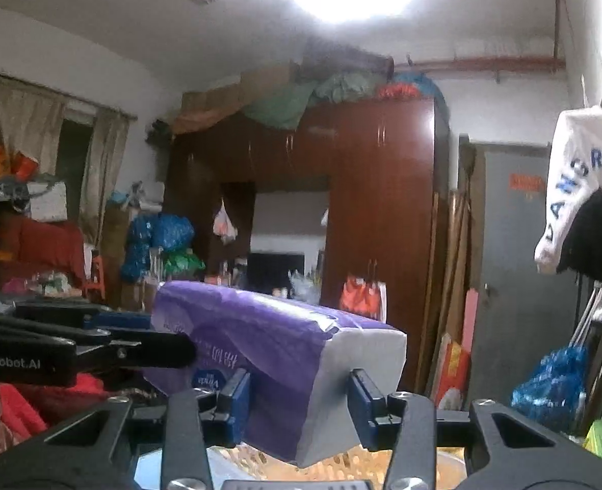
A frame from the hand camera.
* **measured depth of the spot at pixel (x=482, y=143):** 2.7m.
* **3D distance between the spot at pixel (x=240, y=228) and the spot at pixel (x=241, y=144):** 0.8m.
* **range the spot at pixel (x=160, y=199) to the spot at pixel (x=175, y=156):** 0.5m.
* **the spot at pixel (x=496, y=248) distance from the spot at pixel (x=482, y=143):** 0.9m.
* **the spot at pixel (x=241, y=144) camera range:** 3.3m.
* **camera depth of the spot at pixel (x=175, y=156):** 3.7m.
